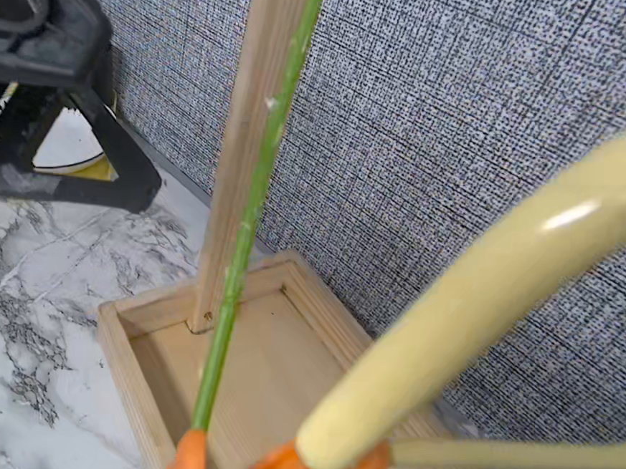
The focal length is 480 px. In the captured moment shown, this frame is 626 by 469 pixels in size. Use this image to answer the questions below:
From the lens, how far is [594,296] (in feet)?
1.508

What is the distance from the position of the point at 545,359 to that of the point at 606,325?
0.058m

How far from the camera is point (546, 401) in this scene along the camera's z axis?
0.510 m

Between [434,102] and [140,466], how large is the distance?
400 millimetres

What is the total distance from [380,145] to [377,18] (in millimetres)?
113

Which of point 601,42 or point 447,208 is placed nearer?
point 601,42

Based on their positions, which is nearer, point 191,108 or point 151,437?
point 151,437

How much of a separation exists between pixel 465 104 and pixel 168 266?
13.61 inches

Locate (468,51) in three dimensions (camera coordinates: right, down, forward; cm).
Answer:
(11.9, -14.2, 45.3)

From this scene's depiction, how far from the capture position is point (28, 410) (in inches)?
15.25

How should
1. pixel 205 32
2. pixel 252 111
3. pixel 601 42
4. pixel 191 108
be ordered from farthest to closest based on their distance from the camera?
pixel 191 108
pixel 205 32
pixel 601 42
pixel 252 111

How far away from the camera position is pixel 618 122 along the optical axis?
41.3 centimetres

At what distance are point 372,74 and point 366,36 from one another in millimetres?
33

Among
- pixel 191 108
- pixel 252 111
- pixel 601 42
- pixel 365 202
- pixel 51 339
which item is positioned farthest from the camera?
pixel 191 108

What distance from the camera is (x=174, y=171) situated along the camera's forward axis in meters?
0.722

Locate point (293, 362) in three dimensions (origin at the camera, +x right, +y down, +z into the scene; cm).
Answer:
(-2.6, 12.5, 51.6)

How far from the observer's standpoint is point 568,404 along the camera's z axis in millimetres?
499

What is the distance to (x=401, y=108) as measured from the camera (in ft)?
1.658

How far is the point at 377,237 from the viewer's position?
0.570 metres

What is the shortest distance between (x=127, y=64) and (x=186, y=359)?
498 millimetres

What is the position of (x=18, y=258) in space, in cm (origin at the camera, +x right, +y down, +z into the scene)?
(-34.7, 2.7, 50.0)

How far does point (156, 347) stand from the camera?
46.6cm
